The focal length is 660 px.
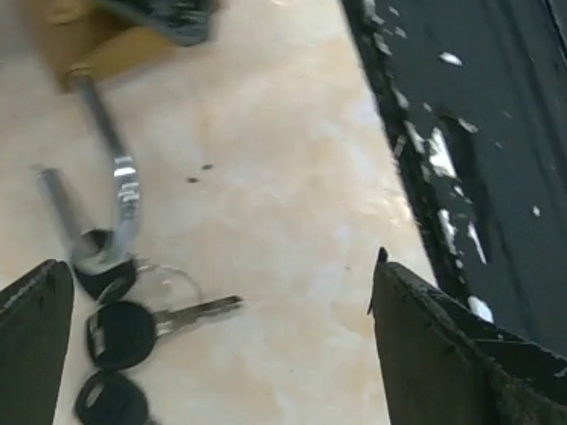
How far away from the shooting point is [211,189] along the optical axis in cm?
25.8

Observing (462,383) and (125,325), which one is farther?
(125,325)

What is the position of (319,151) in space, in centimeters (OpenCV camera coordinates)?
(1.3, -2.4, 25.6)

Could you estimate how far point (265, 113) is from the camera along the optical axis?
0.257 m

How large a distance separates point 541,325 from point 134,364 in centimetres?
15.2

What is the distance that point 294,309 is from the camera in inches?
10.16

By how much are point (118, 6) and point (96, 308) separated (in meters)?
0.123

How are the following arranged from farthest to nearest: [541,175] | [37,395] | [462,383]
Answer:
[541,175] → [37,395] → [462,383]

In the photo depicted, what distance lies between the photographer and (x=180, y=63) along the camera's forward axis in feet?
0.846

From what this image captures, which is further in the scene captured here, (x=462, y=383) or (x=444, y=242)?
(x=444, y=242)

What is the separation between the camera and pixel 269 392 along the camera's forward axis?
0.850ft

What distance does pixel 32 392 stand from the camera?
0.402ft

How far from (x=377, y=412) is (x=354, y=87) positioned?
12.4cm

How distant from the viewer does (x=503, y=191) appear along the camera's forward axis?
25.2 cm

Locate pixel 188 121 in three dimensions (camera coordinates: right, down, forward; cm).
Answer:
(-3.8, -3.6, 25.8)

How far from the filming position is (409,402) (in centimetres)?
12.6

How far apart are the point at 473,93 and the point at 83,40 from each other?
0.144 meters

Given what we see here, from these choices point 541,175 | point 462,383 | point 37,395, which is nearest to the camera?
point 462,383

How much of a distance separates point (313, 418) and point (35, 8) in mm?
187

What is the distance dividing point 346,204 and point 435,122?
1.77 inches

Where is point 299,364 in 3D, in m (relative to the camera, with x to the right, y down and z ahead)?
(0.006, 0.059, 0.258)

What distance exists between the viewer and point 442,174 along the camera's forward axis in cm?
25.3
